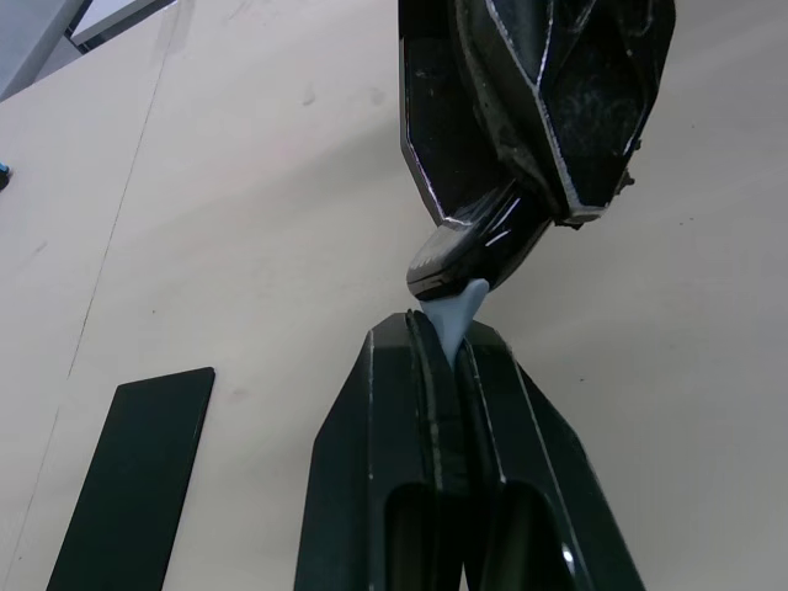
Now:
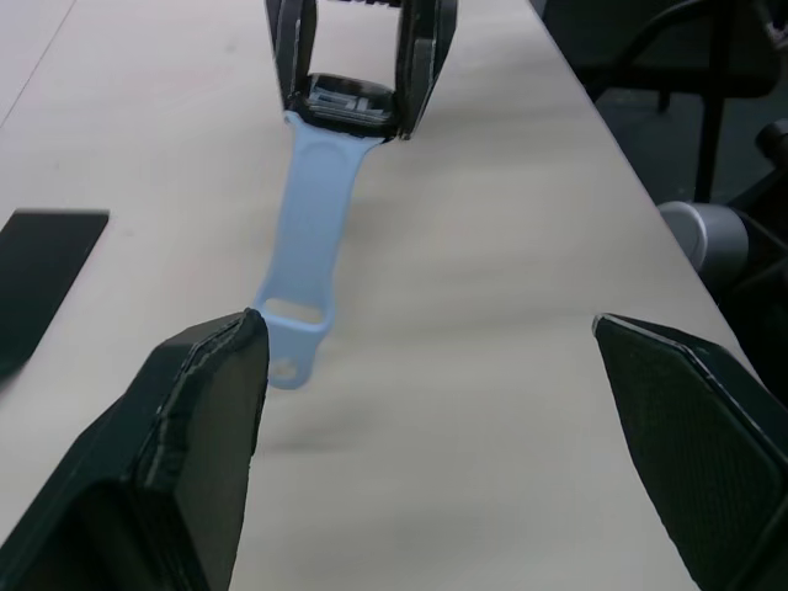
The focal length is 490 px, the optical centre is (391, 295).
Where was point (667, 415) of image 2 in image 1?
on the gripper
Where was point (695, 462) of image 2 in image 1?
on the gripper
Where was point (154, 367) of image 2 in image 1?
on the gripper
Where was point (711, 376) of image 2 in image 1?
on the gripper
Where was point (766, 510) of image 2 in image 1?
on the gripper
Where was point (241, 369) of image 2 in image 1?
on the gripper
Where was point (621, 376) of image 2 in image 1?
on the gripper
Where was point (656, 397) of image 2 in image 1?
on the gripper
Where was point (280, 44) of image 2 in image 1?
moved
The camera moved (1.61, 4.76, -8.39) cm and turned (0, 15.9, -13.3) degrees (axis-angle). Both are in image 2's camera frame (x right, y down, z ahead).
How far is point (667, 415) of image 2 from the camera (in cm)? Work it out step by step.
Match in image 1: it moves with the camera, so can't triangulate
Estimated depth ~ 7.6 cm
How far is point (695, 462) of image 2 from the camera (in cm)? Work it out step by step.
Match in image 1: it moves with the camera, so can't triangulate
Estimated depth ~ 6.9 cm
